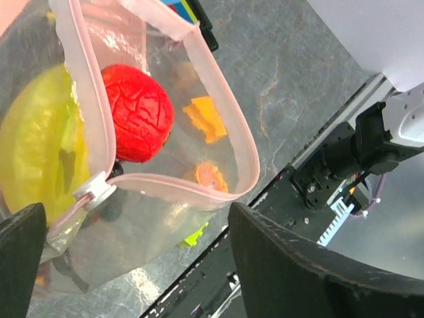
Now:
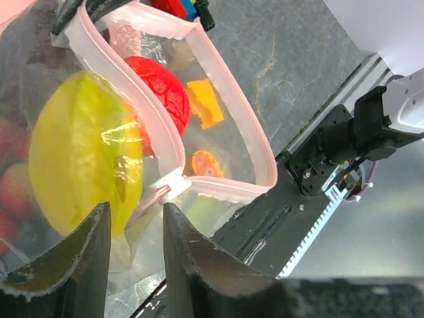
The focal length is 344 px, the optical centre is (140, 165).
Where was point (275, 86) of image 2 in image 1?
[279, 103]
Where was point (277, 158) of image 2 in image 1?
[281, 172]
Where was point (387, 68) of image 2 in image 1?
[393, 87]
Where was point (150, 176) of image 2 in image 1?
moved
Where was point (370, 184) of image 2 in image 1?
[377, 199]
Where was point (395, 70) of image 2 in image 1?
[399, 88]
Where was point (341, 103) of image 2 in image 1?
[346, 120]
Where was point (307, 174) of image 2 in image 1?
[312, 188]
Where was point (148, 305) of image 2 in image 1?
[152, 312]
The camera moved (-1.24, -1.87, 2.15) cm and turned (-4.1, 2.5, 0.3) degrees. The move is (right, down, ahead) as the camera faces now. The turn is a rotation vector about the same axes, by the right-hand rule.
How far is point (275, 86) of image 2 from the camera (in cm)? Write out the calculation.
In image 1: (279, 103)
Lens distortion: small
With the camera's turn undone = (279, 103) rotated by (4.1, -2.5, -0.3) degrees = (263, 78)
Parallax in x = 263 - 275 = -12 px
Pixels from centre = 263 - 140 = 123 px
Depth = (focal length × move right - pixels from centre × move ahead) / parallax = (344 × (-1.24) - 123 × 2.15) / (-12) = (-426.56 - 264.45) / (-12) = -691.01 / (-12) = 57.6 cm
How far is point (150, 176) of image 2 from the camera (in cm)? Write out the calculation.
In image 1: it moved, so can't triangulate
Depth ≈ 15.6 cm
